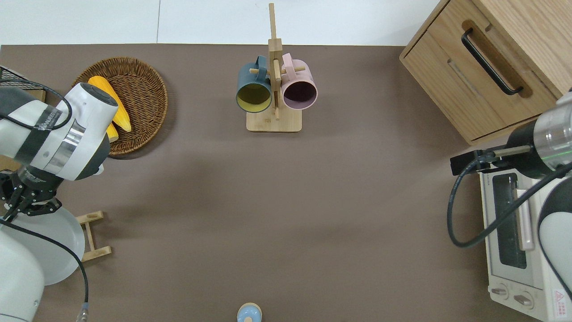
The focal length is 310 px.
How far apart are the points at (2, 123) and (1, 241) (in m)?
0.17
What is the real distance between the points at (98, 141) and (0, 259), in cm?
21.2
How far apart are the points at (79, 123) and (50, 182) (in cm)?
18.5
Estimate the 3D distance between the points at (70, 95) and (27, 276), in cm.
30.8
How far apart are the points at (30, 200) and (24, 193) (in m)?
0.02
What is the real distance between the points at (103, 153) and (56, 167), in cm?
6.6
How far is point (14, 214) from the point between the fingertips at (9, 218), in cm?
3.0
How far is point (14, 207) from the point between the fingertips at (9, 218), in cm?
3.4
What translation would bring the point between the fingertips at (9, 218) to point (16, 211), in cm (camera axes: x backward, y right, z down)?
1.7, 3.0, -1.6
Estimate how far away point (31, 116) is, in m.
0.45
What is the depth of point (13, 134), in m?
0.44
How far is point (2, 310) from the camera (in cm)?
34.6
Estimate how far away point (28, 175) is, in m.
0.58
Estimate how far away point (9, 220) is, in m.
0.65
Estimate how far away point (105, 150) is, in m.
0.53
